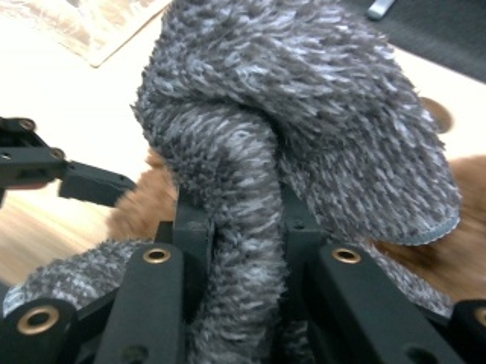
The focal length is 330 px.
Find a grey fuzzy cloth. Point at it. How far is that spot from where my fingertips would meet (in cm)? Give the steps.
Where the fingertips would meet: at (229, 200), depth ≈ 11.2 cm
Grey fuzzy cloth: at (278, 103), depth ≈ 7.7 cm
Ahead = object depth - fingertip depth = 7.7 - 11.2 = -3.5 cm
Right of the fingertips ≈ 0.9 cm
Down from the fingertips ≈ -2.5 cm
Total distance = sqrt(ahead^2 + right^2 + down^2) = sqrt((-3.5)^2 + 0.9^2 + (-2.5)^2) = 4.4 cm
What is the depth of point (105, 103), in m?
0.311
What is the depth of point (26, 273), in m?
0.234
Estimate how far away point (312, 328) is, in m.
0.073
